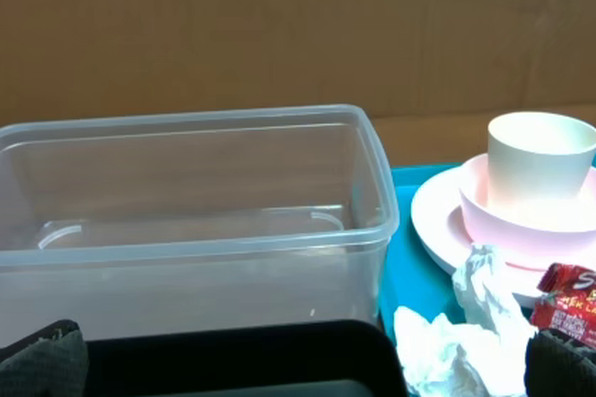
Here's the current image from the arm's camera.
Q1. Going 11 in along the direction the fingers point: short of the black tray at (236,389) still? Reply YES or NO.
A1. NO

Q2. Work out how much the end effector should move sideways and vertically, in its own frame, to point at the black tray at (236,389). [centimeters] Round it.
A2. 4 left, 16 down

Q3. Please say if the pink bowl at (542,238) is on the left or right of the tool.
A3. right

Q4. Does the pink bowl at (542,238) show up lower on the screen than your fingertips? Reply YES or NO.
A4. NO

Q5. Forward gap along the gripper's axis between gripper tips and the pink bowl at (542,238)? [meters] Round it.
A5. 0.19

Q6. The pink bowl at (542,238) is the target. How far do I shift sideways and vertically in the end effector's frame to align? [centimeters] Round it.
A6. 16 right, 10 down

